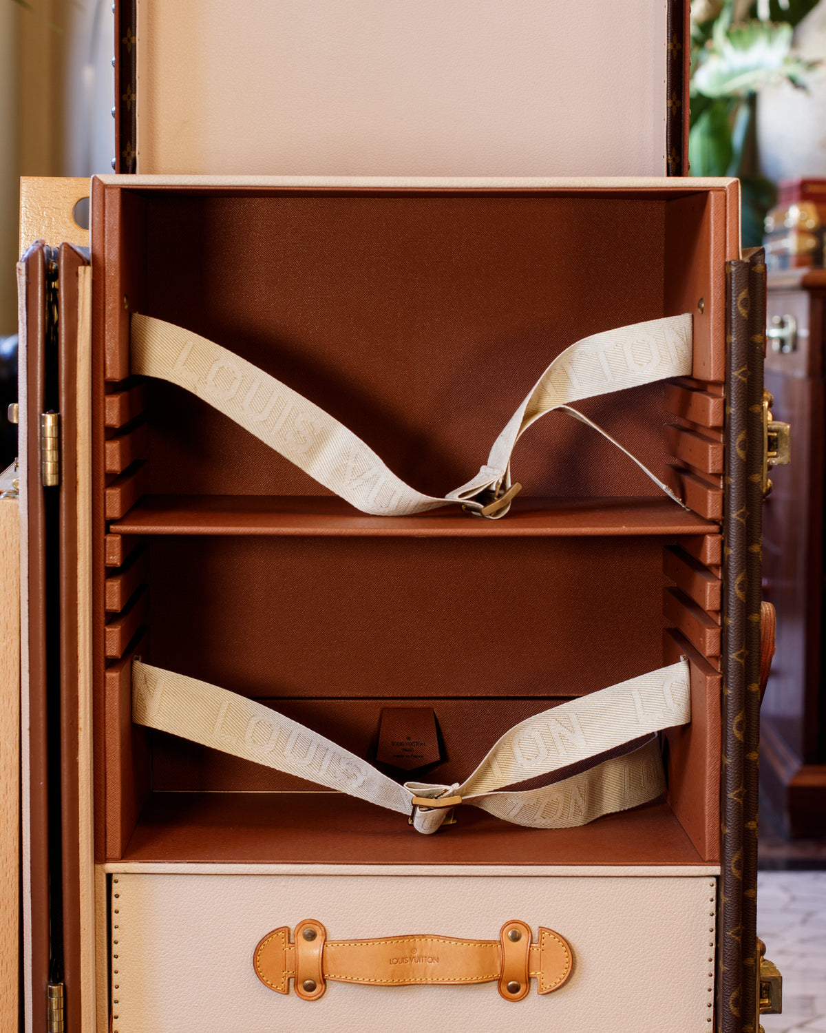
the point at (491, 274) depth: 4.5 ft
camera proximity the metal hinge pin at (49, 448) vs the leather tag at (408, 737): the metal hinge pin
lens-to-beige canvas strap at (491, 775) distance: 4.3 ft
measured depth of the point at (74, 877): 4.0 ft
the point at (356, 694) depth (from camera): 4.6 ft
